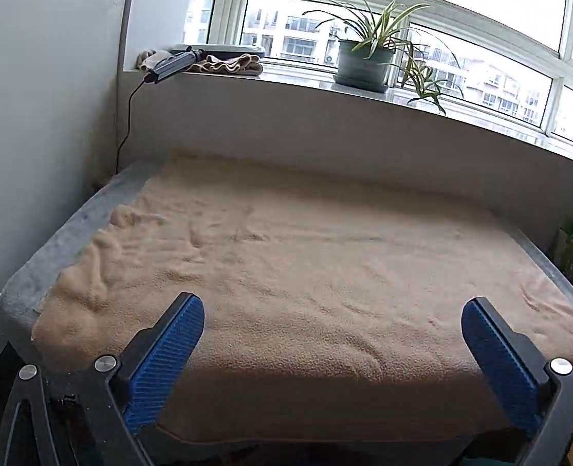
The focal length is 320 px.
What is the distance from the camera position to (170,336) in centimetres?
9.1

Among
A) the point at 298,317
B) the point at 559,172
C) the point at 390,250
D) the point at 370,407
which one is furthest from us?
the point at 559,172

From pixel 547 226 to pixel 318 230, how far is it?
2.188 ft

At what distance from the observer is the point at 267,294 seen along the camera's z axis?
318mm

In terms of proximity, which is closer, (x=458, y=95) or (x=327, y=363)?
(x=327, y=363)

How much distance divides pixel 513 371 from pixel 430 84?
65.6 centimetres

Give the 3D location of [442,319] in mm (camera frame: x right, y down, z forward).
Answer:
(165, 96, 306)

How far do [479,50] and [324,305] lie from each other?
4.825 feet

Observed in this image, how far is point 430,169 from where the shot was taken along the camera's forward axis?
1.936ft

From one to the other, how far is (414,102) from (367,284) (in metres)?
0.444

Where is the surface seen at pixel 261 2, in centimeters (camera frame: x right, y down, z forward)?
(-13.9, -96.3, 108.5)

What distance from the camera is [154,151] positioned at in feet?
2.011

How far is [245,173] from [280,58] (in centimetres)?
92.5

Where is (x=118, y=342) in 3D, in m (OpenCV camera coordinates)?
(-0.157, 0.103, 0.253)

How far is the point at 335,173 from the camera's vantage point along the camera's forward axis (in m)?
0.613

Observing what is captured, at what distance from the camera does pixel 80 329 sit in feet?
0.843

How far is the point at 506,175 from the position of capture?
57.5 cm

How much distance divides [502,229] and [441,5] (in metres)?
1.079

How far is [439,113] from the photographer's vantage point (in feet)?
1.765

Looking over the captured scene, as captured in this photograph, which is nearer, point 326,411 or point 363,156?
point 326,411

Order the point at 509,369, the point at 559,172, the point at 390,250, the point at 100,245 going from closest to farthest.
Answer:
the point at 509,369 → the point at 100,245 → the point at 390,250 → the point at 559,172

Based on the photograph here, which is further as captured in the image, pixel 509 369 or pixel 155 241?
pixel 155 241

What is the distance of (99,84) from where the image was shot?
0.480 meters
